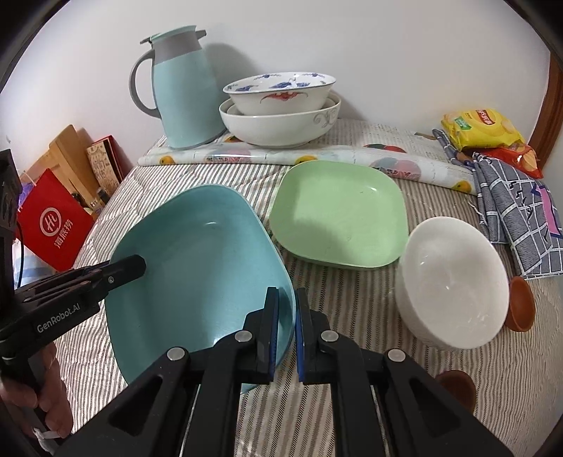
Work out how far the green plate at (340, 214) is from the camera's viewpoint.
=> approximately 9.7 inches
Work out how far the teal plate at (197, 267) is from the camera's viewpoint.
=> approximately 6.3 inches
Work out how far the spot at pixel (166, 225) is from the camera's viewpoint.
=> approximately 6.3 inches
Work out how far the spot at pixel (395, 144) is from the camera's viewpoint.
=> approximately 12.9 inches
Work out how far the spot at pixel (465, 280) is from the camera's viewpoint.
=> approximately 7.1 inches
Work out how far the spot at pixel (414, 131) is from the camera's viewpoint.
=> approximately 14.3 inches
